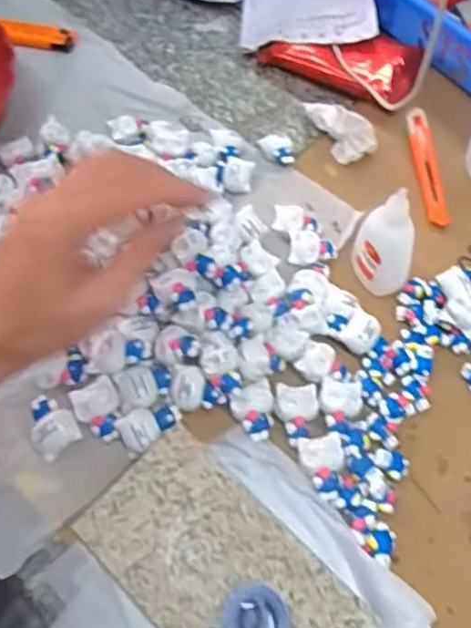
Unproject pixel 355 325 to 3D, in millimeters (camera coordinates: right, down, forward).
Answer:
(78, 7, 415)

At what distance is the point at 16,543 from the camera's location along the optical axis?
0.38 m

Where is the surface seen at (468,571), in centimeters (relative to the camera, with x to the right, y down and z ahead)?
(12.7, 13.7, 36.1)

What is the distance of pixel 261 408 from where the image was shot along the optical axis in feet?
1.30

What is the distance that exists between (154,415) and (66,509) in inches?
2.58

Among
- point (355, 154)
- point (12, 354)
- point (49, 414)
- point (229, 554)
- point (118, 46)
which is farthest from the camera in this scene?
point (118, 46)

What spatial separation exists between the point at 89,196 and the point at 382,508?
22.8 centimetres

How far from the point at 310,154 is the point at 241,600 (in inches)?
12.61

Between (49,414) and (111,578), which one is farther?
(49,414)

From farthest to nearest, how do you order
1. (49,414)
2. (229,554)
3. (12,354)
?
(49,414)
(229,554)
(12,354)

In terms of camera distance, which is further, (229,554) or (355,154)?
(355,154)

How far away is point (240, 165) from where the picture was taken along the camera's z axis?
48.9cm

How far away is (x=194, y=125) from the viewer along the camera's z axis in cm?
54.3

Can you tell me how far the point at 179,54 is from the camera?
23.08 inches

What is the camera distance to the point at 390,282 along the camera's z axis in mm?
438

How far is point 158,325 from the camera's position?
1.394 feet

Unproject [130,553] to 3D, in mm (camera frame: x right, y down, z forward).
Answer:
(-51, 119, 360)

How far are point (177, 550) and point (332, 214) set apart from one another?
0.25 meters

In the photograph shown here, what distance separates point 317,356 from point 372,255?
0.256ft

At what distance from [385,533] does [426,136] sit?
0.31 m

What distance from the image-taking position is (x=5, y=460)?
1.316 feet

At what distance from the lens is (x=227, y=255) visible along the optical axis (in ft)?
1.37

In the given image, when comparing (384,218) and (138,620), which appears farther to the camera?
(384,218)
